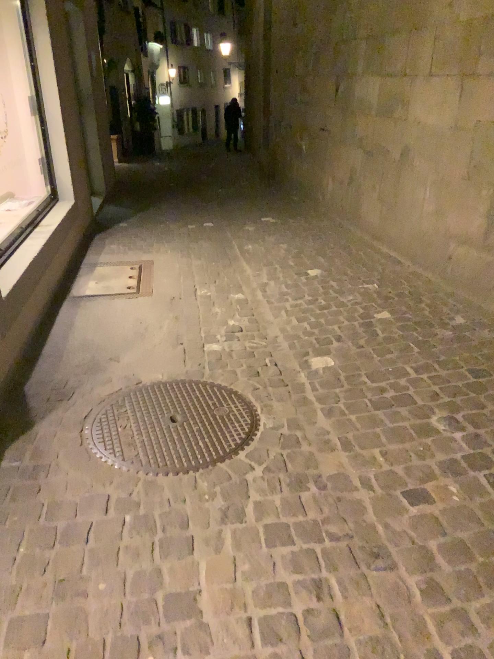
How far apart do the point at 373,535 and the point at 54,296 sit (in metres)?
2.53

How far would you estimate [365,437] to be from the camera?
219cm

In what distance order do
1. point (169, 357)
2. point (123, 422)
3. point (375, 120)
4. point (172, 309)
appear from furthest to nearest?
point (375, 120)
point (172, 309)
point (169, 357)
point (123, 422)

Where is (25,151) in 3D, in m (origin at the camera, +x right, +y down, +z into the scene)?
(-1.52, -1.17, 3.77)

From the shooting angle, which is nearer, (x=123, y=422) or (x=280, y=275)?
(x=123, y=422)

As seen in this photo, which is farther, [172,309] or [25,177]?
[25,177]

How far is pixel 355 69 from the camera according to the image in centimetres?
495

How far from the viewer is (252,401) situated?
2.47m

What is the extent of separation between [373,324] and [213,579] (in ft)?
6.27

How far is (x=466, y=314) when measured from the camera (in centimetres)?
316

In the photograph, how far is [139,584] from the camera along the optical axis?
5.15 feet

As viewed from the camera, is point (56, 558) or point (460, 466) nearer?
point (56, 558)

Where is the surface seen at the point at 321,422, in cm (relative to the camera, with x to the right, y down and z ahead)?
(32, 42, 230)

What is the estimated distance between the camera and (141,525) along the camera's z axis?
1.78 metres

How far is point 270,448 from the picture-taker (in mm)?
2152

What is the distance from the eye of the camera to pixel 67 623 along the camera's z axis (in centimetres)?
147

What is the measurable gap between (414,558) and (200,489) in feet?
2.42

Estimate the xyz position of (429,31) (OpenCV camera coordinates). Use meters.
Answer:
(1.23, -1.94, 3.65)

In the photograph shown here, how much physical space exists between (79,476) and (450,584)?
4.19ft

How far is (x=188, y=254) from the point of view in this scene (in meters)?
4.50

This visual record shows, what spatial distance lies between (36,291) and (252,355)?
50.3 inches

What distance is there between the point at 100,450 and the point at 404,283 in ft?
7.89

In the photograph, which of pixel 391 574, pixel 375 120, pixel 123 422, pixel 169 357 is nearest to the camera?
pixel 391 574
